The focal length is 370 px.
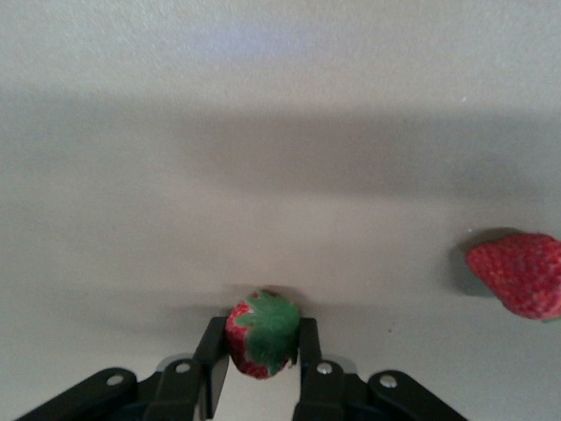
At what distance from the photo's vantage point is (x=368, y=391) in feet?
0.361

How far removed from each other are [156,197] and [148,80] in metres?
0.044

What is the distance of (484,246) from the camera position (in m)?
0.139

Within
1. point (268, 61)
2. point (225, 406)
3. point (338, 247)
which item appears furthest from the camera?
point (225, 406)

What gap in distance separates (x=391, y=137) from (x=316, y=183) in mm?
32

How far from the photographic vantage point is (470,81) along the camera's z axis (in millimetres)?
126

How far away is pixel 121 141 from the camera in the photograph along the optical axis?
140 mm

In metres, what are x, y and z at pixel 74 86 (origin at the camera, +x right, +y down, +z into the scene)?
(-0.075, -0.045, 0.134)

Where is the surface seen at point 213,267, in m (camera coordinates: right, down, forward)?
(-0.028, 0.024, 0.155)

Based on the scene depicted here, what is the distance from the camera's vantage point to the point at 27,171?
0.146 m

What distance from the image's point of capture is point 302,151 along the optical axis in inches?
5.41

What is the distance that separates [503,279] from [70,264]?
0.172 metres

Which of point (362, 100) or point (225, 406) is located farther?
point (225, 406)

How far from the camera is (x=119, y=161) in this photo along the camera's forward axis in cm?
14.3

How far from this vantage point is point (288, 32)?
12.4cm

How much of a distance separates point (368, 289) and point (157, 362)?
0.337 feet

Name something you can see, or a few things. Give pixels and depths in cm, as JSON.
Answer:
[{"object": "strawberry", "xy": [263, 338], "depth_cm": 14.1}]

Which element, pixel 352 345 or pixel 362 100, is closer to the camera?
pixel 362 100
